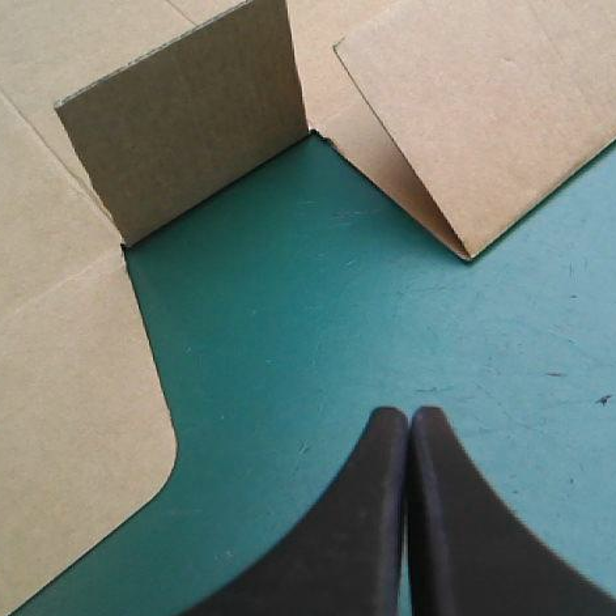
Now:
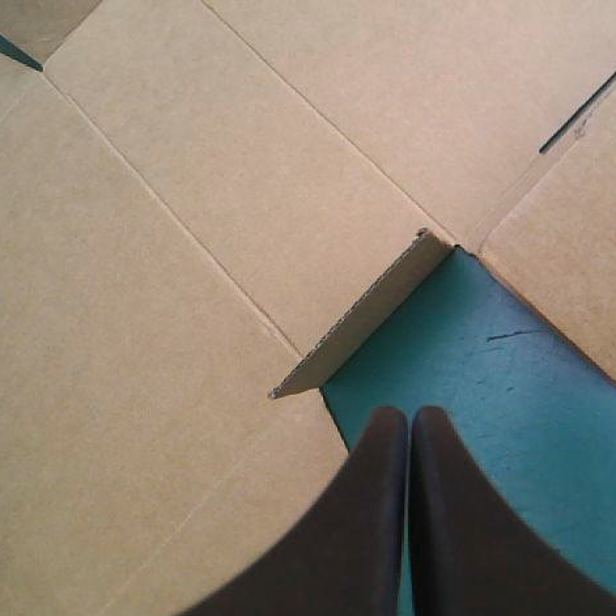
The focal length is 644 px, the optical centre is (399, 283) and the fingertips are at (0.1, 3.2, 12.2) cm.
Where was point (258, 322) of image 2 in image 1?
[66, 186]
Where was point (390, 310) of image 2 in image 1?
[231, 175]
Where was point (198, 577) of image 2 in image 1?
out of view
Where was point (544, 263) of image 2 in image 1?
[400, 84]
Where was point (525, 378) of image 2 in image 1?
[366, 252]
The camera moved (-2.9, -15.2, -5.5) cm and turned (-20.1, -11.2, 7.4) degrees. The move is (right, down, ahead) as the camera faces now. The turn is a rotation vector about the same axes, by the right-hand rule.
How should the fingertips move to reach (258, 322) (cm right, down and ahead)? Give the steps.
In image 1: (66, 186)
Lens distortion: small
Without the rotation = (66, 186) rotated by (20.1, 11.2, -7.4) degrees = (163, -10)
Parallax in y = -10 - 322 = -332 px
Pixels from centre = -10 - 283 = -293 px
Depth = (focal length × move down - pixels from centre × move ahead) / parallax = (644 × (-15.2) - (-293) × (-5.5)) / (-332) = (-9788.8 - 1611.5) / (-332) = -11400.3 / (-332) = 34.3 cm
Right of the camera = (x - centre x) × depth / focal length = (258 - 399) × 34.3 / 644 = -7.5 cm
Down from the camera = (y - centre y) × depth / focal length = (322 - 283) × 34.3 / 644 = 2.1 cm
Offset = (right, down, depth) - fingertips = (-7.5, 2.1, 34.3) - (0.1, 3.2, 12.2) = (-7.6, -1.1, 22.1) cm
Between the fingers? no
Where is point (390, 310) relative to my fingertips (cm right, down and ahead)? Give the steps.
In image 1: (231, 175)
Lens distortion: small
Without the rotation = (231, 175) rotated by (20.1, 11.2, -7.4) degrees = (320, -56)
Parallax in y = -56 - 310 = -366 px
Pixels from centre = -56 - 283 = -339 px
Depth = (focal length × move down - pixels from centre × move ahead) / parallax = (644 × (-15.2) - (-339) × (-5.5)) / (-366) = (-9788.8 - 1864.5) / (-366) = -11653.3 / (-366) = 31.8 cm
Right of the camera = (x - centre x) × depth / focal length = (390 - 399) × 31.8 / 644 = -0.4 cm
Down from the camera = (y - centre y) × depth / focal length = (310 - 283) × 31.8 / 644 = 1.3 cm
Offset = (right, down, depth) - fingertips = (-0.4, 1.3, 31.8) - (0.1, 3.2, 12.2) = (-0.5, -1.9, 19.6) cm
Between the fingers? no
